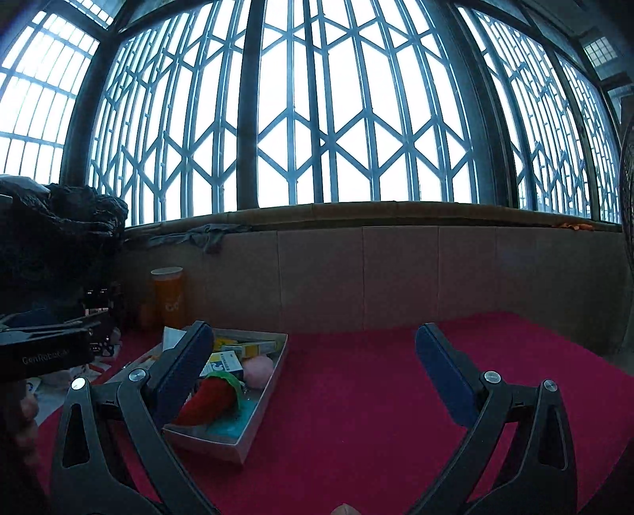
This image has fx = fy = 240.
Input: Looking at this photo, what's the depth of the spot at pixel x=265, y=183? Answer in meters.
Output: 0.768
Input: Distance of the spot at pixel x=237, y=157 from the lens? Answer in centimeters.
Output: 67.5
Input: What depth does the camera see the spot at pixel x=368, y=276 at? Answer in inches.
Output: 22.2
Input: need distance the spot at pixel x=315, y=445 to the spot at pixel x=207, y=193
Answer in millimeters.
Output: 803
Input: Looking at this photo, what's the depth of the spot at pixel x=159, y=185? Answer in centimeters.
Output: 77.9
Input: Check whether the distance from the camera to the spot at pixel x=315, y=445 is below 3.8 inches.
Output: no
